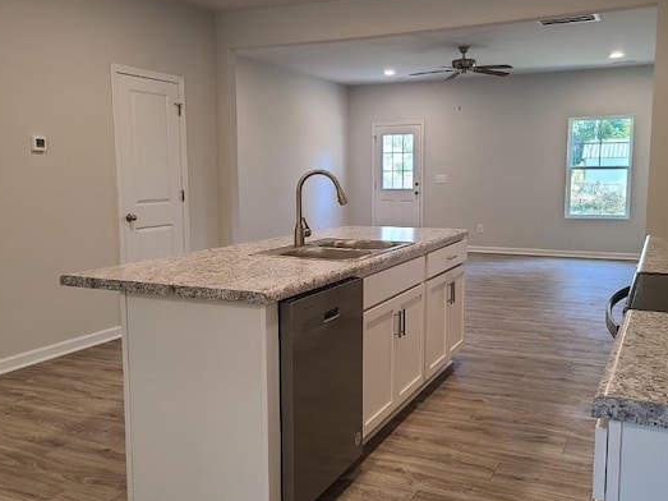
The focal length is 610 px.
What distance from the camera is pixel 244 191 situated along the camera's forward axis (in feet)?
23.7

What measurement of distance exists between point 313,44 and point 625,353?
4689mm

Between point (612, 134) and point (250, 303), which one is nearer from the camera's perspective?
point (250, 303)

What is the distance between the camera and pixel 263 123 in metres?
7.50

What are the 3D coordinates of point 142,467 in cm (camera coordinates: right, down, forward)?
(-66, 75, 213)

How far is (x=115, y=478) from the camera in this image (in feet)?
8.01

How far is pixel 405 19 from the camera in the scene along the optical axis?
4.82 m

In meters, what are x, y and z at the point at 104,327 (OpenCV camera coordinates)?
(-1.69, 0.57, 4.51)

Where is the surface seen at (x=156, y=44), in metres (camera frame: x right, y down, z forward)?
(-1.42, -1.65, 4.90)

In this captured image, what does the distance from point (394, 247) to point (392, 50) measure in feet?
14.6

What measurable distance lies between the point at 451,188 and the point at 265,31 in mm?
4634

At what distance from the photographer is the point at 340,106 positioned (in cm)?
959

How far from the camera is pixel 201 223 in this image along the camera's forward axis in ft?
18.0

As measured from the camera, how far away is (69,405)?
322 cm

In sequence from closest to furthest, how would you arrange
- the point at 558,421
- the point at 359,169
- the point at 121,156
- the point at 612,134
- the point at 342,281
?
1. the point at 342,281
2. the point at 558,421
3. the point at 121,156
4. the point at 612,134
5. the point at 359,169

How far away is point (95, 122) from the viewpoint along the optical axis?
434 cm

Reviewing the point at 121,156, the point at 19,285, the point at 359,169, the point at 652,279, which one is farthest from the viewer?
the point at 359,169

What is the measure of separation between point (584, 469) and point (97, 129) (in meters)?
3.74

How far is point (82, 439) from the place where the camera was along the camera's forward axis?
2812 millimetres

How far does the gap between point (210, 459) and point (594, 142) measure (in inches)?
305

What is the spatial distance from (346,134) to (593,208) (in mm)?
3919

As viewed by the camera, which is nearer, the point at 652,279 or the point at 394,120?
the point at 652,279

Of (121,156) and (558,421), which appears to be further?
(121,156)
